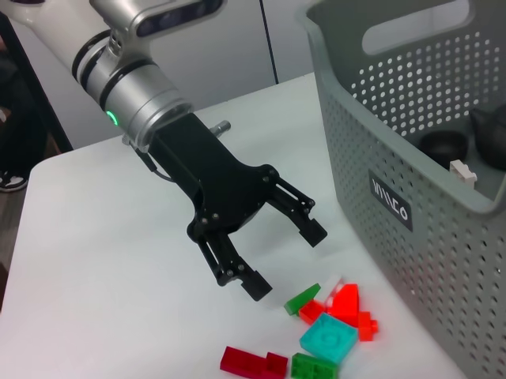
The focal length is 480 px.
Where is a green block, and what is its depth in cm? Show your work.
Position in the image: (294, 304)
Edges: (287, 312), (316, 283)
Size in the image = √((316 - 287)² + (312 - 283)²) = 41 px
Physical size ≈ 3.5 cm
Depth = focal length × physical size / size in the image = 480 × 3.5 / 41 = 41.0 cm
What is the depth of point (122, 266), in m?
0.491
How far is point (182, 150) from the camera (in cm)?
37.6
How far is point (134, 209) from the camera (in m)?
0.569
